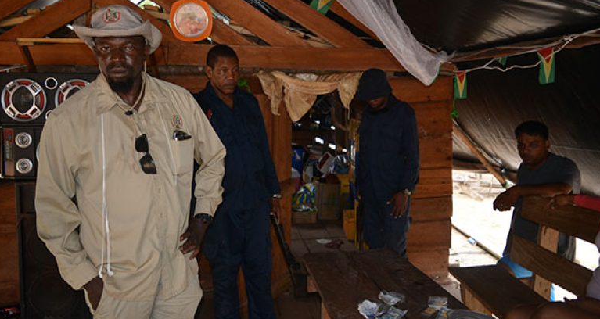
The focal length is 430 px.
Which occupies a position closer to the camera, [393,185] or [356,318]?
[356,318]

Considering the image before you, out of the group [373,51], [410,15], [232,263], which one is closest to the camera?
[232,263]

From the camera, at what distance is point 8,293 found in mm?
3871

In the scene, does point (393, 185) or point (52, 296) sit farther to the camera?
point (393, 185)

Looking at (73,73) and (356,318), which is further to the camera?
(73,73)

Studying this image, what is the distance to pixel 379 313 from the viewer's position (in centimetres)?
192

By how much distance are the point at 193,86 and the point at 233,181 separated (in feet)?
5.10

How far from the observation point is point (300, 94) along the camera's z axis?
13.6ft

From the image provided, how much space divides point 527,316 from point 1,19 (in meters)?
4.48

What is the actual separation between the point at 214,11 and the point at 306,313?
124 inches

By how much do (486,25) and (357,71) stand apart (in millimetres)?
1371

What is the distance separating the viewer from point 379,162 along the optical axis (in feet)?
12.0

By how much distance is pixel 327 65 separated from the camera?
4.24 meters

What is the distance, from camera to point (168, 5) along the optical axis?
4.01m

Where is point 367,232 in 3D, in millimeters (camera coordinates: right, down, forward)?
(599, 651, 3795)

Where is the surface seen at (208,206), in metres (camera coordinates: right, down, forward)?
(-0.47, 0.24, 2.16)

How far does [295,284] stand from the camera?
13.5ft

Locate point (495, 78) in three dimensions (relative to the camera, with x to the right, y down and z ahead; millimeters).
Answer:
(1925, -797, 4214)

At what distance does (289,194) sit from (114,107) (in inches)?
102

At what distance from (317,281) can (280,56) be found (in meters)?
2.50

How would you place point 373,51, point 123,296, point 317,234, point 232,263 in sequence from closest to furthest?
point 123,296
point 232,263
point 373,51
point 317,234

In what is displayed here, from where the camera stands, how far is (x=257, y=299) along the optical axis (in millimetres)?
3114

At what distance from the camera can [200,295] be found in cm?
205
